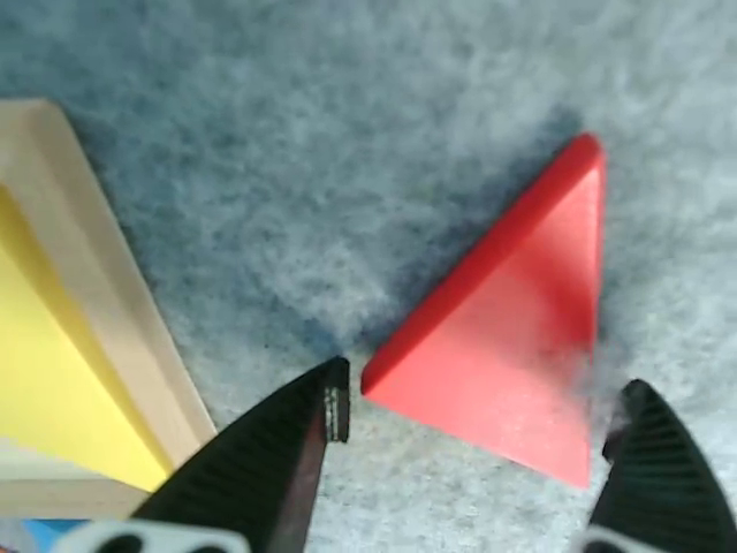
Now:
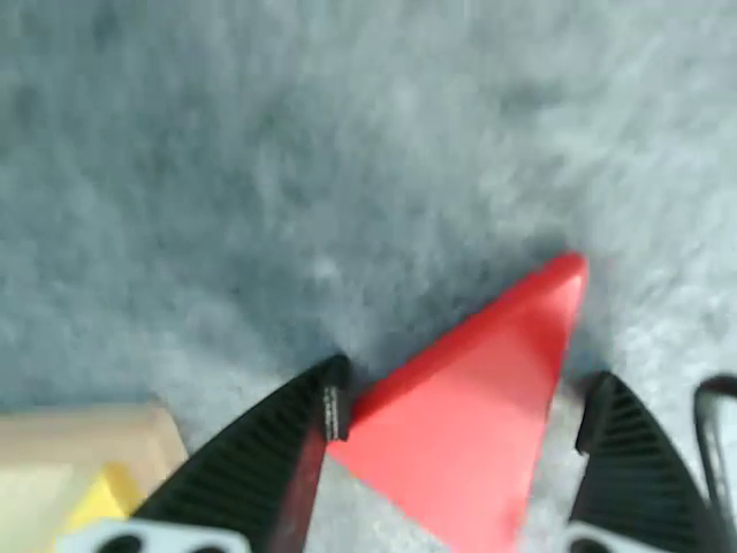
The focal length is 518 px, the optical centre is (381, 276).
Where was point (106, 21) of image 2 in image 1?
out of view
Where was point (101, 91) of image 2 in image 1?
out of view
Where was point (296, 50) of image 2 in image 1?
out of view
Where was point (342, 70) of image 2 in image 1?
out of view
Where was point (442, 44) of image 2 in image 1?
out of view
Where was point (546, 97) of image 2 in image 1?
out of view
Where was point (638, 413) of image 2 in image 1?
on the gripper
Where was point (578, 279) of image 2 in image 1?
moved
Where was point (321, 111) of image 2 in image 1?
out of view
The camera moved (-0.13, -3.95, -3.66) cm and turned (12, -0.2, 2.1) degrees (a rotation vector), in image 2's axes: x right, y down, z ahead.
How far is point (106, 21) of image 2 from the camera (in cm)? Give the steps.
In image 1: out of view, so can't triangulate
Estimated depth ≈ 8.7 cm
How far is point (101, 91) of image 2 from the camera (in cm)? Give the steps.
In image 1: out of view, so can't triangulate
Estimated depth ≈ 9.2 cm
